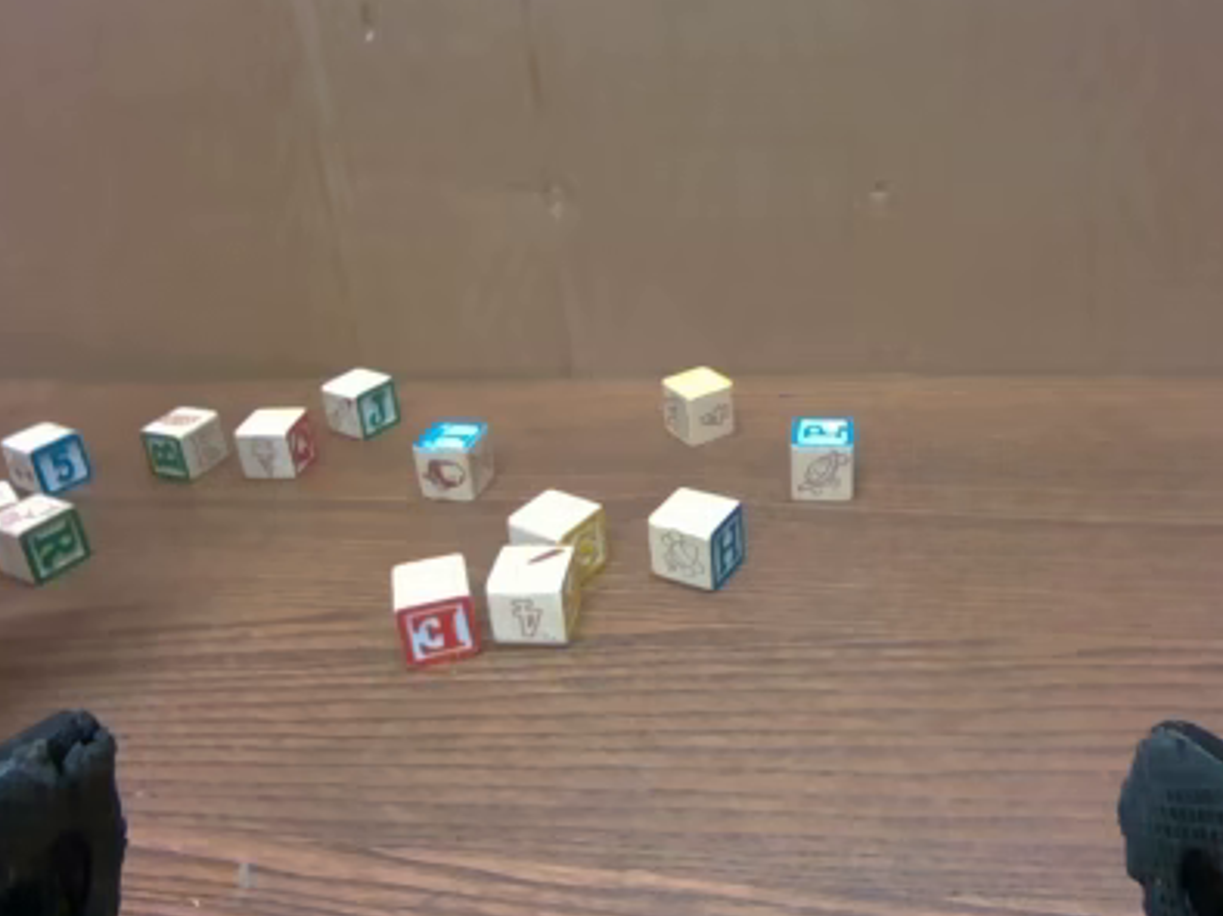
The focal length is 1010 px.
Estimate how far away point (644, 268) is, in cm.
60.9
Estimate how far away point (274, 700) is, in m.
0.391
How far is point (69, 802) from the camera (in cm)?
8.5
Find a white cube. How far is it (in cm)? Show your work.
Location: (535, 591)
Edges: (532, 548), (532, 644)
Size in the image = 644 - 548 = 96 px
Actual size ≈ 3.8 cm
Depth = focal length · actual size / size in the image = 1010 · 3.8 / 96 = 40.0 cm
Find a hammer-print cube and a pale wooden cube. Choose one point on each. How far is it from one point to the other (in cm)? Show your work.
Hammer-print cube: at (271, 436), depth ≈ 54.7 cm
Pale wooden cube: at (699, 516), depth ≈ 43.3 cm
Offset across the image ≈ 22.9 cm
Depth offset = 54.7 - 43.3 = 11.4 cm
Total distance = √(offset across the image² + depth offset²) = √(22.9² + 11.4²) = 25.6 cm
